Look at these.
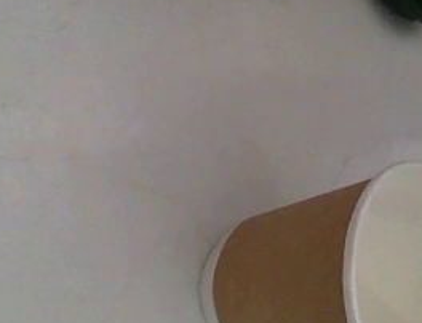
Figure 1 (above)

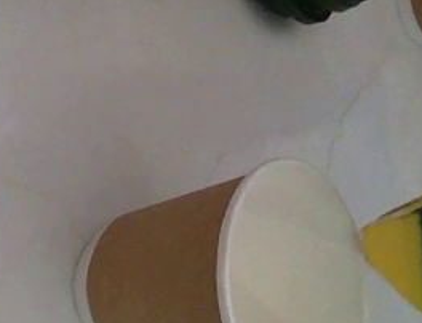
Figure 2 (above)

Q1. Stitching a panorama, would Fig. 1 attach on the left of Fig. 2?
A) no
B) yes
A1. B)

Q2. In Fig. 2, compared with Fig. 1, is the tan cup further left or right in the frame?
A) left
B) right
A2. A)

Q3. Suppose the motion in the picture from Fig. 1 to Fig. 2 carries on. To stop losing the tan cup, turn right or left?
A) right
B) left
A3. B)

